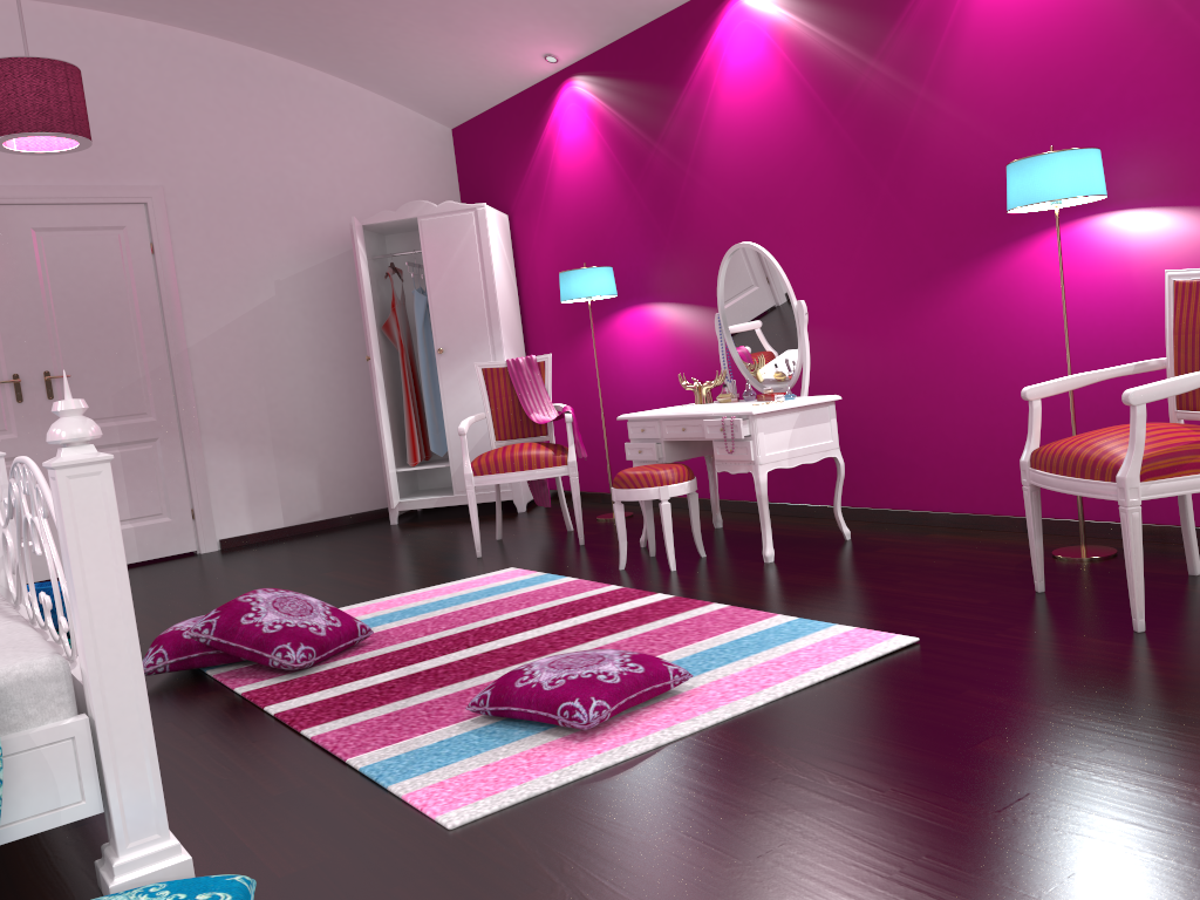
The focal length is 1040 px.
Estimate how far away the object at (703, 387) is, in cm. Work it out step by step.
Endpoints: (678, 380), (723, 380)
Actual size ≈ 20.2 cm
Size in the image = 723 − 678 = 45 px
Distance from the camera = focal length × actual size / size in the image = 1040 × 20.2 / 45 = 466.8 cm
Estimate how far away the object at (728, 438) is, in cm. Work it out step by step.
Endpoints: (730, 417), (729, 454)
Actual size ≈ 14.2 cm
Size in the image = √((730 − 729)² + (454 − 417)²) = 37 px
Distance from the camera = focal length × actual size / size in the image = 1040 × 14.2 / 37 = 399.1 cm
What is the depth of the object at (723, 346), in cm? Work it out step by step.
Endpoints: (715, 314), (729, 386)
Actual size ≈ 32.6 cm
Size in the image = √((729 − 715)² + (386 − 314)²) = 73 px
Distance from the camera = focal length × actual size / size in the image = 1040 × 32.6 / 73 = 464.4 cm
